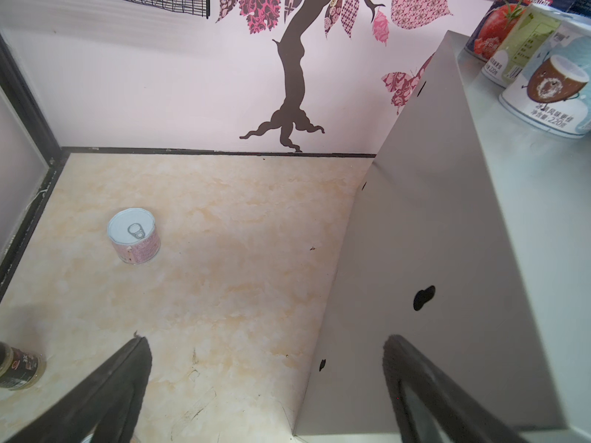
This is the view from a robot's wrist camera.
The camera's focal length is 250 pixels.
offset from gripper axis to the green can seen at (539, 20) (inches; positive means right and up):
10.9, 5.3
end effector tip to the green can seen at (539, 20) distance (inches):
15.2
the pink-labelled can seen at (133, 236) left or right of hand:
left
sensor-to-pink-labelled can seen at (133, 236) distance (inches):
16.3
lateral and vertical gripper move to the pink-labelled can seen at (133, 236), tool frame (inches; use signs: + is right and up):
-8.5, -5.3
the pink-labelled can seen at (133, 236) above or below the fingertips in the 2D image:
above
